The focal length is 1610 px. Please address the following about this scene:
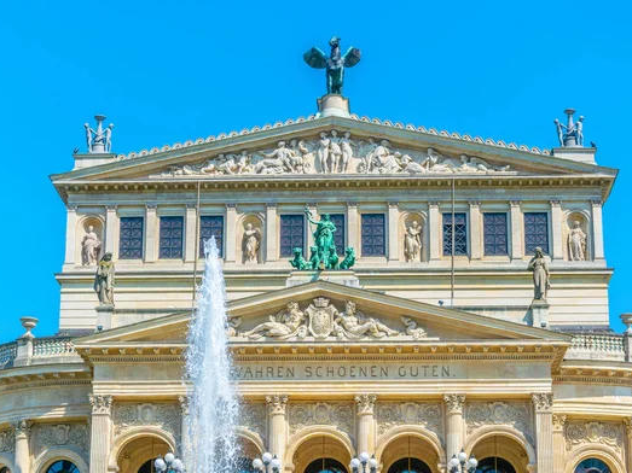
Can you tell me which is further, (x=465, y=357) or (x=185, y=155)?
(x=185, y=155)

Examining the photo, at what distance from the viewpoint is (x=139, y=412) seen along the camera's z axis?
2140 inches

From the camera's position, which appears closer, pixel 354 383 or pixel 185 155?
pixel 354 383

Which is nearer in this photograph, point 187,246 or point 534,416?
point 534,416

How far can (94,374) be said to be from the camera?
2134 inches

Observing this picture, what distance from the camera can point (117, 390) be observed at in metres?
53.9

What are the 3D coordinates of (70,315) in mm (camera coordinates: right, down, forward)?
(-9427, 3042, 62093)

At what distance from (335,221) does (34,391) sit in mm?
13502

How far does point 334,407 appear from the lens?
5400 centimetres

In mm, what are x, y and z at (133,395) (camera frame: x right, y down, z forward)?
(-6094, 5307, 53946)

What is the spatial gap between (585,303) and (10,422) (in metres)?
21.9

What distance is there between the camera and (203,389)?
5246cm

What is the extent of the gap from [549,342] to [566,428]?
4.56 metres

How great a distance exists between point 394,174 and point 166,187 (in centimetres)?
894

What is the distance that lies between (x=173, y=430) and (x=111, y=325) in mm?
4147

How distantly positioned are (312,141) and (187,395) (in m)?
14.0

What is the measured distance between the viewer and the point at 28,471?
5660cm

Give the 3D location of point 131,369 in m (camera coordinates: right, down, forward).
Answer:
(-6.20, 4.48, 54.17)

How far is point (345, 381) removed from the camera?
53651 millimetres

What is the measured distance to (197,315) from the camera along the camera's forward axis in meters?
53.2

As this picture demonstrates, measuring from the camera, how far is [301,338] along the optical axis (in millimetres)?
53723
